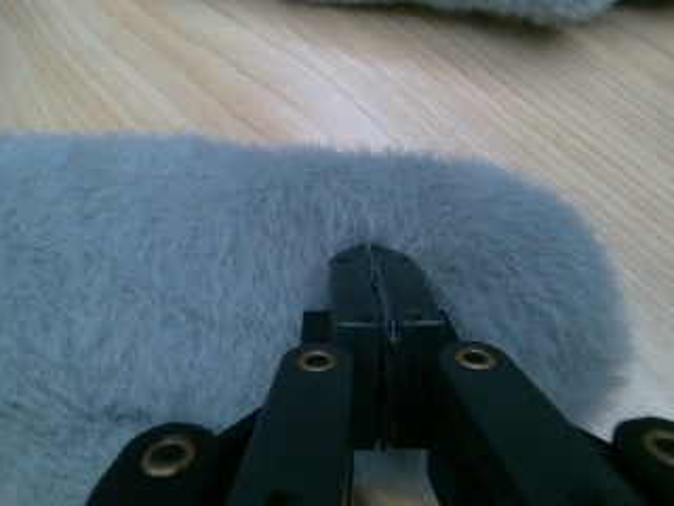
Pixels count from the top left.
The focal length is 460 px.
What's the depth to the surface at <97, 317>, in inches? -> Roughly 3.9 inches from the viewpoint.
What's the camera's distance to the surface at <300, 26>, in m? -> I'd say 0.164 metres.
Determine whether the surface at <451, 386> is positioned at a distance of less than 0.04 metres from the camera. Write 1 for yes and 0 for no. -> 0
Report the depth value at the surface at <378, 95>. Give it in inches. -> About 5.9 inches.
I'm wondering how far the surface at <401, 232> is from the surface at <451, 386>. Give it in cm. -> 5.2 centimetres
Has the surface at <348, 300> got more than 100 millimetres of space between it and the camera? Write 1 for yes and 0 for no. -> 0
